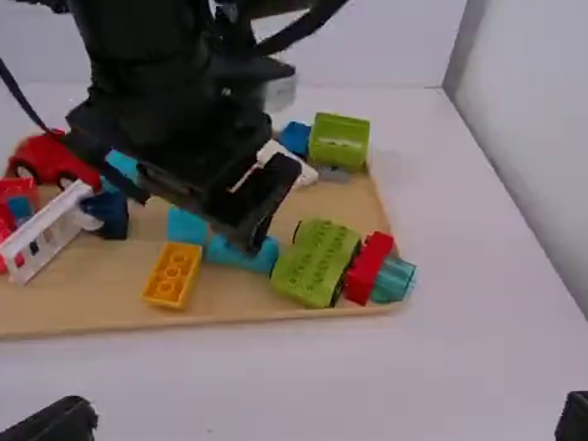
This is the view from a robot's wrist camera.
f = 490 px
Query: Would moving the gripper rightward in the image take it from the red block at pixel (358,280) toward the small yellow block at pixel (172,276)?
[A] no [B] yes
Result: A
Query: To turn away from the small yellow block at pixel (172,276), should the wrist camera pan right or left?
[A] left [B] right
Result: B
